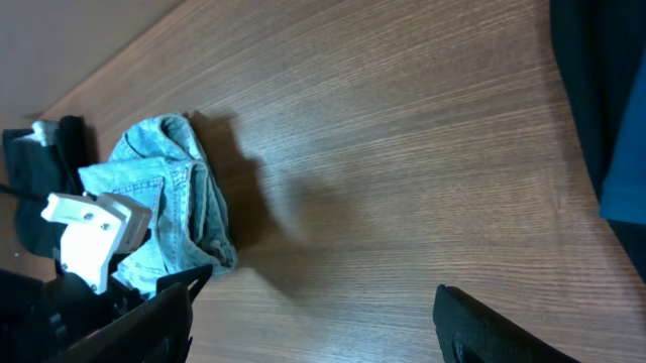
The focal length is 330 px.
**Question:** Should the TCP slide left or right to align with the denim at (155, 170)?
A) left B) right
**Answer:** A) left

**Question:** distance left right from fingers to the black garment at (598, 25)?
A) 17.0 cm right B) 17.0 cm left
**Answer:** A) 17.0 cm right

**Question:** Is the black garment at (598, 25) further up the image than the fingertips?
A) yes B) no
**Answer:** A) yes

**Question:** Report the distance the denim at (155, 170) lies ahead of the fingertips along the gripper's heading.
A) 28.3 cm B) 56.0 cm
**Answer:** A) 28.3 cm

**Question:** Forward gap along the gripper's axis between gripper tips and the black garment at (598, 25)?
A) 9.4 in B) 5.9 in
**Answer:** B) 5.9 in

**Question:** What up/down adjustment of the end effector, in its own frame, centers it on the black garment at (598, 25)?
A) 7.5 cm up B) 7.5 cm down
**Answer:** A) 7.5 cm up

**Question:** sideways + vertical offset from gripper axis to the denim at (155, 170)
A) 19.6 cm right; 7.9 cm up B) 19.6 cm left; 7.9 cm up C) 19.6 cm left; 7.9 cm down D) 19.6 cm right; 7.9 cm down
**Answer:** C) 19.6 cm left; 7.9 cm down

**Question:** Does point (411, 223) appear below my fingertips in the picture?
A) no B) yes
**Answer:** A) no

